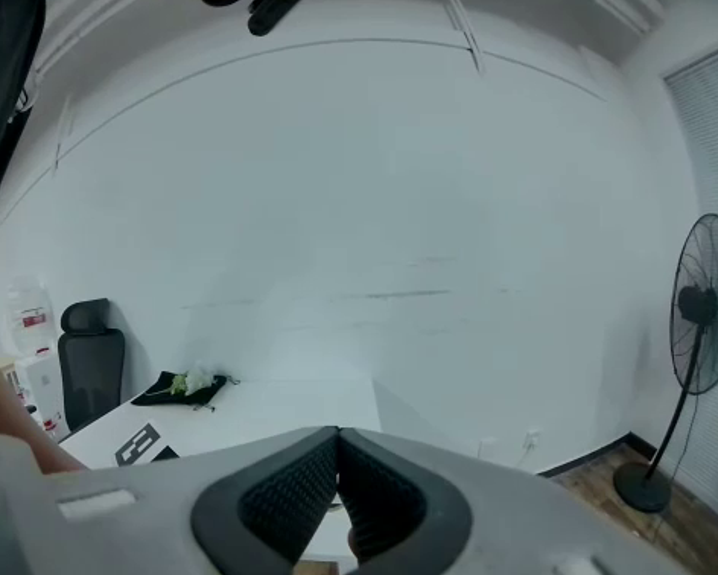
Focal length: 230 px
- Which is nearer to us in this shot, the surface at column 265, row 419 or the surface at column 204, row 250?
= surface at column 265, row 419
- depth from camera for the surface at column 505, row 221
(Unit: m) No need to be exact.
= 0.78
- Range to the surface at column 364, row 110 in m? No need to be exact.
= 0.75
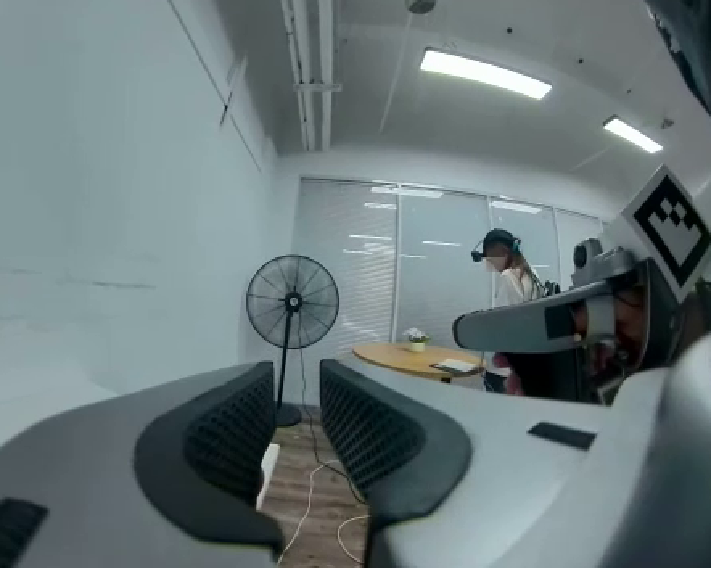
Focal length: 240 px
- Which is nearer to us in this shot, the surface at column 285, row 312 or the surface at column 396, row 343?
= surface at column 285, row 312
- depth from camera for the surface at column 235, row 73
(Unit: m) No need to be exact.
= 1.05
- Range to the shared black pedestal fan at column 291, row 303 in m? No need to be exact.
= 2.00
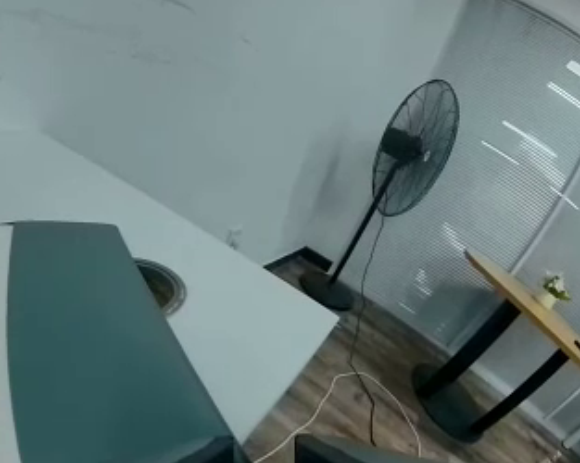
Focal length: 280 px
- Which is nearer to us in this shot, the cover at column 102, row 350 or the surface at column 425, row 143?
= cover at column 102, row 350
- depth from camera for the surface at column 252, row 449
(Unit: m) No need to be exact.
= 0.74
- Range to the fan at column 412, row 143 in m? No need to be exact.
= 1.51
